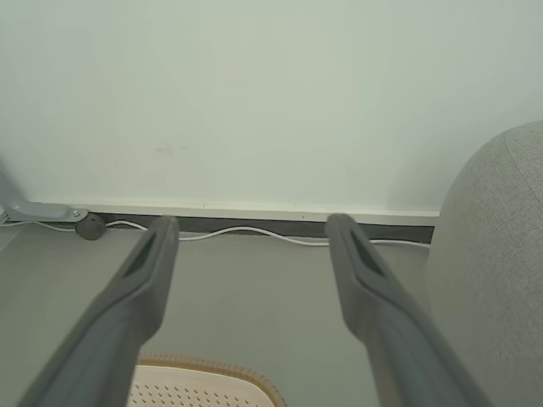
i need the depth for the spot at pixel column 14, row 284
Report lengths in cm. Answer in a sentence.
The depth of the spot at pixel column 14, row 284 is 65 cm.
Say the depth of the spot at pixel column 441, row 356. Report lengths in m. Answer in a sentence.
The spot at pixel column 441, row 356 appears at a camera distance of 0.07 m.
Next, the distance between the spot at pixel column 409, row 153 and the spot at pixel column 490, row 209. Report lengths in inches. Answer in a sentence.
The estimated distance from the spot at pixel column 490, row 209 to the spot at pixel column 409, row 153 is 10 in.
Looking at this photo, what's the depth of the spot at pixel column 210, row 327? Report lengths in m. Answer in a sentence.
The camera sees the spot at pixel column 210, row 327 at a depth of 0.56 m.
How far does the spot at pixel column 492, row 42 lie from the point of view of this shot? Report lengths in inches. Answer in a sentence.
In this image, the depth of the spot at pixel column 492, row 42 is roughly 18 in.
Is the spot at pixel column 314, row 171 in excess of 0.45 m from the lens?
Yep
